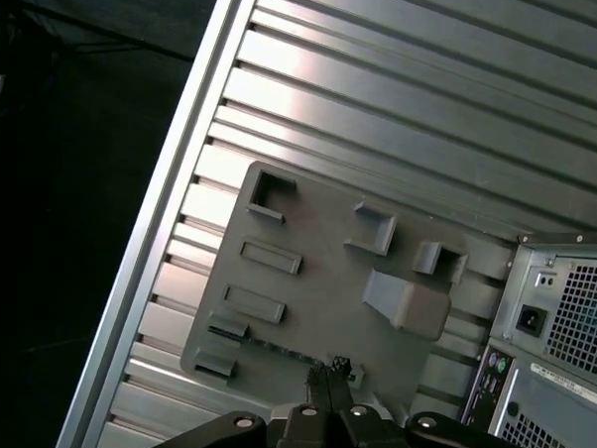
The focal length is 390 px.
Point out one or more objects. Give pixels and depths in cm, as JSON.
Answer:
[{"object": "ram", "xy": [279, 346], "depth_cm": 36.2}, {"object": "fixture", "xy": [323, 265], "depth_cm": 36.7}]

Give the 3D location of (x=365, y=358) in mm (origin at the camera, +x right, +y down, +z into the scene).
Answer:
(63, 126, 364)

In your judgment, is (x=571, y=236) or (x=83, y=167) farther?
(x=83, y=167)

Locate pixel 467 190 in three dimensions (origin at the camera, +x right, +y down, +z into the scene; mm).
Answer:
(164, -32, 380)

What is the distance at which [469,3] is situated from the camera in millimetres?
388

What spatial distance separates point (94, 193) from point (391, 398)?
3.726ft

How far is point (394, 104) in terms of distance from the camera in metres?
0.383

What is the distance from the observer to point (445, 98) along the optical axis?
384 millimetres

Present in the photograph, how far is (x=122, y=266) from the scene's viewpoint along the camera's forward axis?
37.0 cm

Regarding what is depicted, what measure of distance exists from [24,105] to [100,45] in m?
0.302

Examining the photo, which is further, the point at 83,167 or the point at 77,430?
the point at 83,167

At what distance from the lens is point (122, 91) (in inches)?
48.38

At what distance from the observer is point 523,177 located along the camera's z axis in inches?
15.01

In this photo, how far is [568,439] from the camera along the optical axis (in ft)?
0.785

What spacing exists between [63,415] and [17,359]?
8.78 inches

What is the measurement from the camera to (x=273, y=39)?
15.20 inches

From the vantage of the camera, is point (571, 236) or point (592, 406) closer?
point (592, 406)

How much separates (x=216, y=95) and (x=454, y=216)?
0.847 feet
